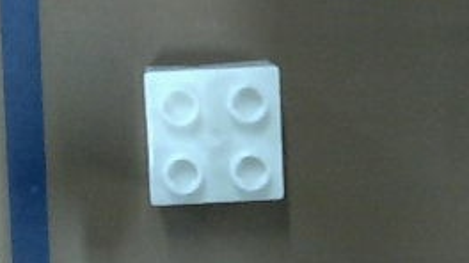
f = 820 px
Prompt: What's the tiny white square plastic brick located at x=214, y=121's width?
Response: 1.2 inches

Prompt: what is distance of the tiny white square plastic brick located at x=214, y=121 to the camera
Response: 7.4 inches

